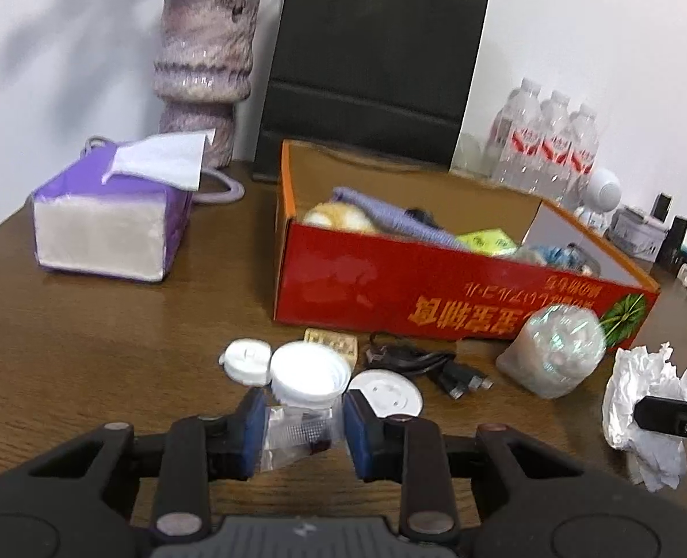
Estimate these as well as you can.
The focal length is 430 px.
### How much deeper does point 436,35 sit in the image than point 20,349? Use m. Tell me briefly.
My estimate is 0.287 meters.

### How much deeper does point 502,399 sit in the image than point 411,479? Use m. Tell me briefly.
My estimate is 0.180 meters.

### How much deeper does point 152,118 sit in the image than point 355,346? Use m. Tell me briefly.
My estimate is 0.339 meters.

### Is the separation between point 577,142 and the camera under 1.1 meters? Answer yes or no.
Yes

### Estimate the real-world distance between point 20,349 and point 411,479. Use m. Tell me briefly.
roughly 0.232 meters

